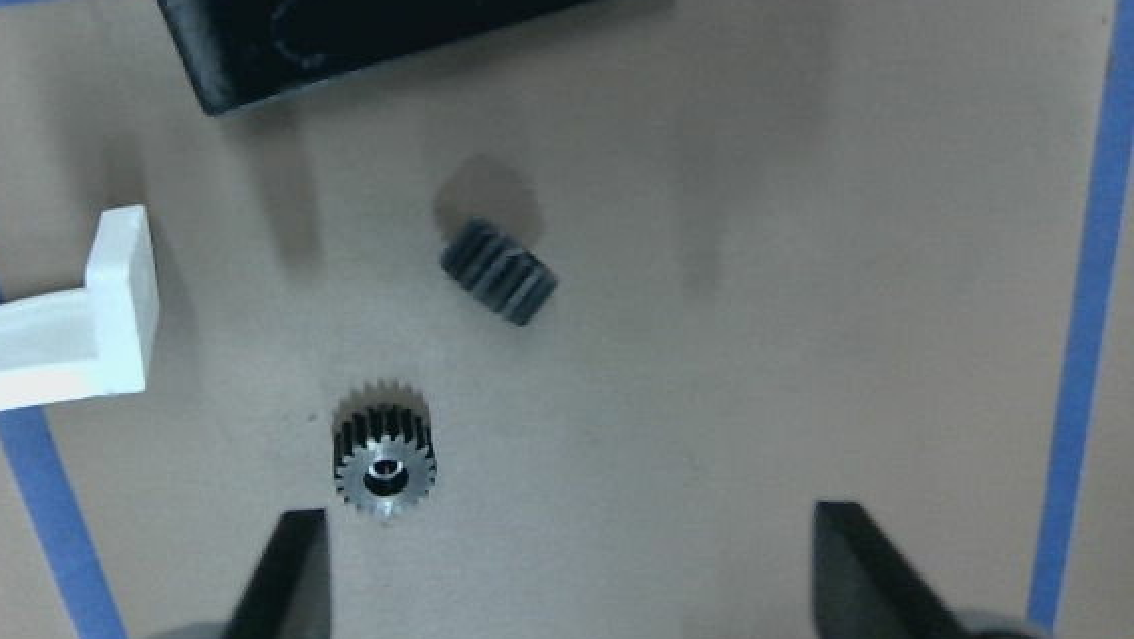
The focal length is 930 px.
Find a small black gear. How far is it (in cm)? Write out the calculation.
Position in the image: (383, 456)
Edges: (385, 406), (385, 517)
Size in pixels = 517 - 406 = 111 px
True size ~ 2.4 cm
Depth = focal length * true size / size in pixels = 930 * 2.4 / 111 = 20.1 cm
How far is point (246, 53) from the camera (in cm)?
15.9
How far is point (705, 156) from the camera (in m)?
0.19
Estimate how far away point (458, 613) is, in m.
0.23
